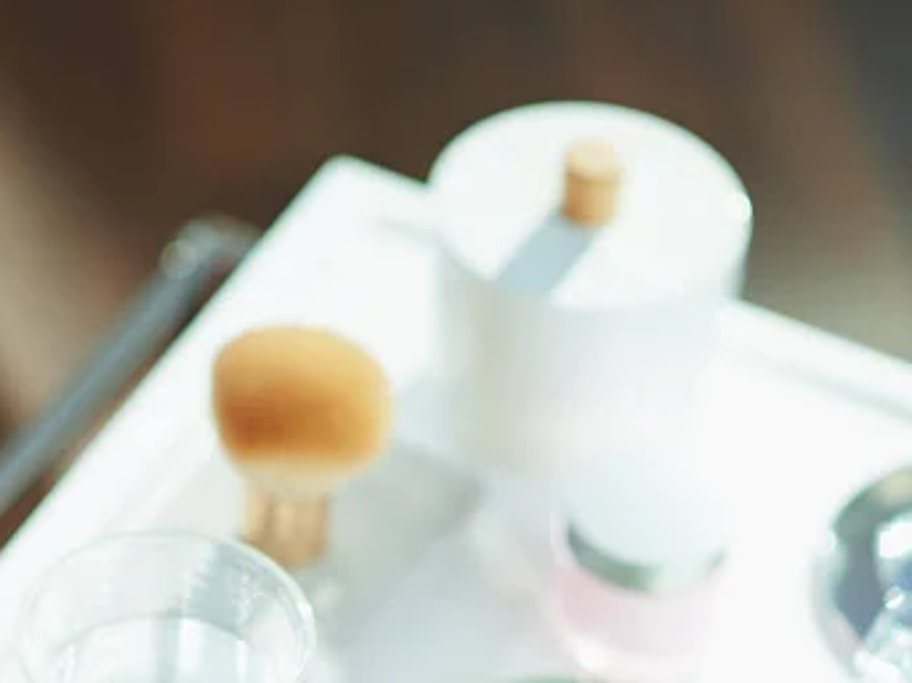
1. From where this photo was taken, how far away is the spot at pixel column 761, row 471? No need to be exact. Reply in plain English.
The depth of the spot at pixel column 761, row 471 is 99 cm.
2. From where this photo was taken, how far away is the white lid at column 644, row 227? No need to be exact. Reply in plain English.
The depth of the white lid at column 644, row 227 is 92 cm.
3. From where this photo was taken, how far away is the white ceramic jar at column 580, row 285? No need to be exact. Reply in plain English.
The depth of the white ceramic jar at column 580, row 285 is 91 cm.
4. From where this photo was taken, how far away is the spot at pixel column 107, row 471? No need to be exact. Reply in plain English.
The depth of the spot at pixel column 107, row 471 is 96 cm.
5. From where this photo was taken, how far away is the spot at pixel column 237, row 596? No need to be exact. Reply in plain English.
The depth of the spot at pixel column 237, row 596 is 87 cm.
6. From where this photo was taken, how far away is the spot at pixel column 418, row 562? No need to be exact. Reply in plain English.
The depth of the spot at pixel column 418, row 562 is 96 cm.
